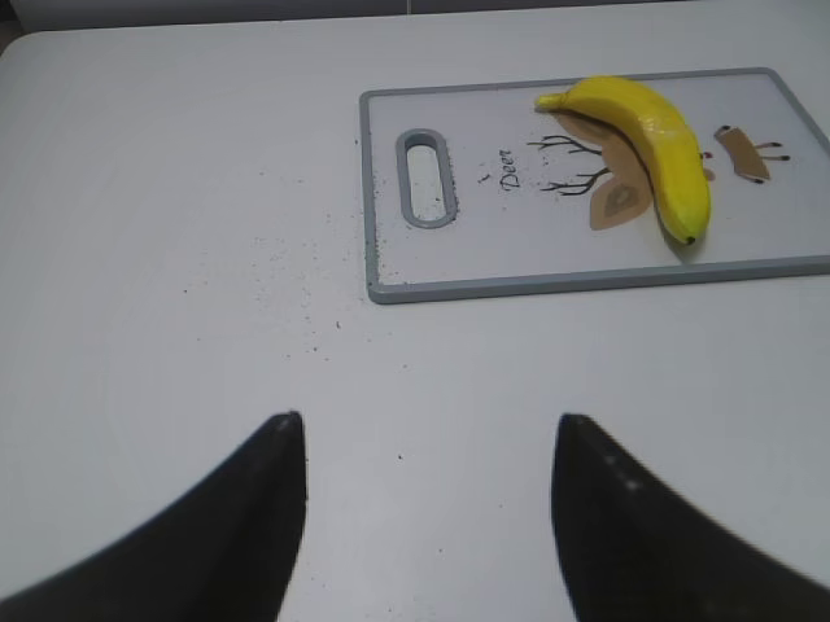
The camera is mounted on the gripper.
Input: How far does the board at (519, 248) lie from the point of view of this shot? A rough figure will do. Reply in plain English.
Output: It's 444 mm away.
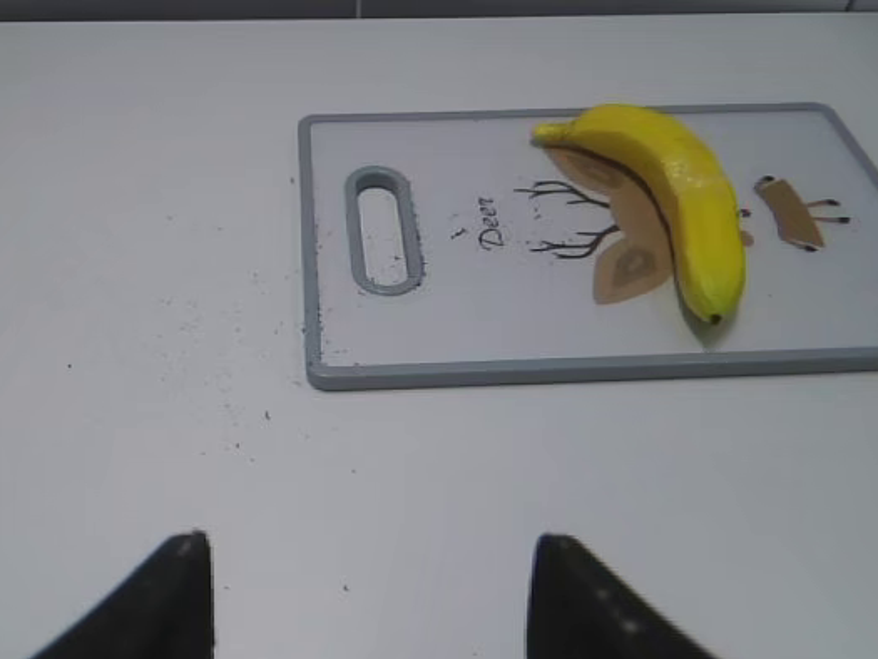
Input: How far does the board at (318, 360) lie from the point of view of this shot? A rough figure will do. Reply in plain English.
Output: It's 428 mm away.
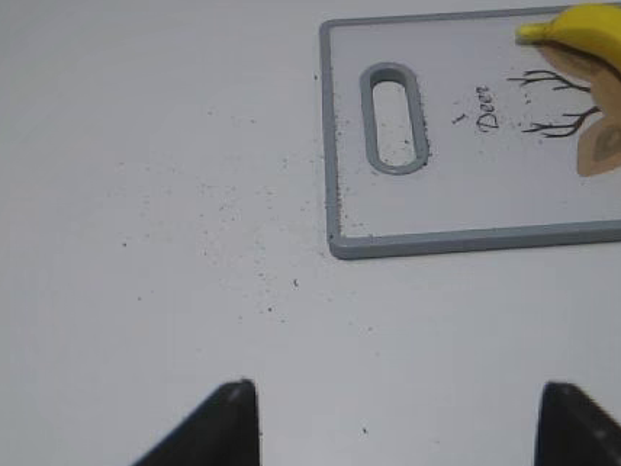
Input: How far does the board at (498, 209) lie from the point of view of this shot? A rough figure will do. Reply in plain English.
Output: It's 436 mm away.
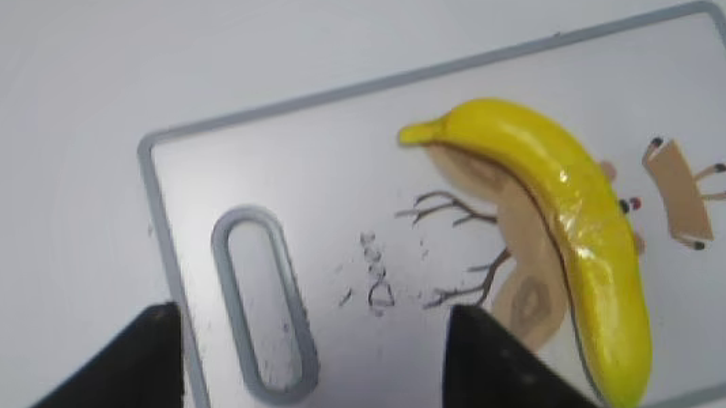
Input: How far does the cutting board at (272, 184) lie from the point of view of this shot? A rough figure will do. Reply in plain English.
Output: It's 381 mm away.
